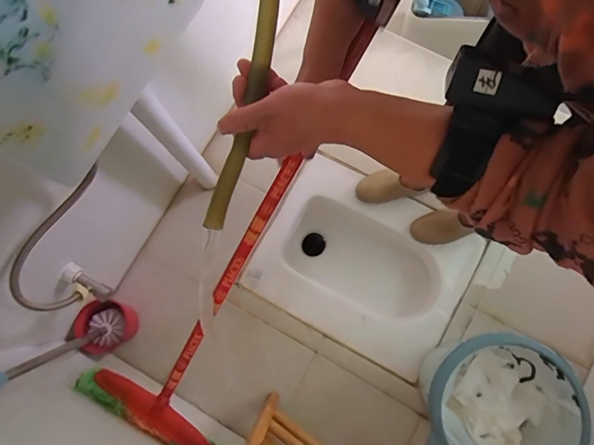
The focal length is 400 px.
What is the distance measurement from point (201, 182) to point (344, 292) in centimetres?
48.1

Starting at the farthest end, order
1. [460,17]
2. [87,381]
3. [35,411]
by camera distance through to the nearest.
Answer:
[460,17] → [87,381] → [35,411]

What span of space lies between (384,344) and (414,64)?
0.81 meters

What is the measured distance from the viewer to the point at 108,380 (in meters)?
0.77

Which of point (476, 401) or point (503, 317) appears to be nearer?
point (476, 401)

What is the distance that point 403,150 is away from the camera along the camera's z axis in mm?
282

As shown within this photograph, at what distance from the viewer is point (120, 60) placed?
0.51m

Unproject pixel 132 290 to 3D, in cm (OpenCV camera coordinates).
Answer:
(-41.3, 17.0, 101.3)

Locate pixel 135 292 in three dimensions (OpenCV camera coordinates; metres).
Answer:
(-0.408, 0.177, 1.012)

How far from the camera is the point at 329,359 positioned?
1016 mm

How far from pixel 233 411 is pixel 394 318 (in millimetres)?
463

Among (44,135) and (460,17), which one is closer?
(44,135)

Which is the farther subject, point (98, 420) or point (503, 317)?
point (503, 317)

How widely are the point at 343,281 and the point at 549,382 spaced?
48.8cm

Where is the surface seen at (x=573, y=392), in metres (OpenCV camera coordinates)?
(0.498, 0.306, 0.725)

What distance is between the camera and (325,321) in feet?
3.40

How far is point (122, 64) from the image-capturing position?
0.51 m

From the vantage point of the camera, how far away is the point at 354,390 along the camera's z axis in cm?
101.0

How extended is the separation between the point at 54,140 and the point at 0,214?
0.19m

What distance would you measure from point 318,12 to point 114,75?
0.885 feet

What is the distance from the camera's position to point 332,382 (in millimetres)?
1007

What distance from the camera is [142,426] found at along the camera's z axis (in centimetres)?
74.5

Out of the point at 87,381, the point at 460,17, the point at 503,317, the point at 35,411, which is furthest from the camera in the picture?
the point at 460,17
